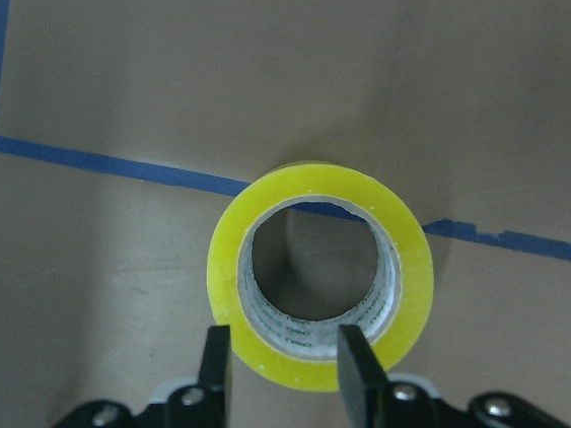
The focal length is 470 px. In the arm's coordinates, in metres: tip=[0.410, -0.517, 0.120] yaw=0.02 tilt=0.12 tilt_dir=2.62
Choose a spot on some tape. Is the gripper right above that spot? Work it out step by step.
Tape: pixel (288, 349)
Where the gripper would land: (290, 277)
Error right in the image ≈ -0.001 m
Error up in the image ≈ -0.026 m
Image right, in the arm's axes = (cos(yaw), sin(yaw)) = (cos(0.02), sin(0.02)) = (1.000, 0.020)
Image up, in the arm's axes = (-sin(yaw), cos(yaw)) = (-0.020, 1.000)
Move = error right · image right + error up · image up = -0.001 · (1.000, 0.020) + (-0.026) · (-0.020, 1.000) = (0.000, -0.026) m
Target = tip + move = (0.410, -0.517) + (0.000, -0.026) = (0.410, -0.543) m
Distance to move = √(0.000² + (-0.026)²) = 0.026 m
Lined up (within 0.02 m)? 0.026 ≥ 0.02, so no
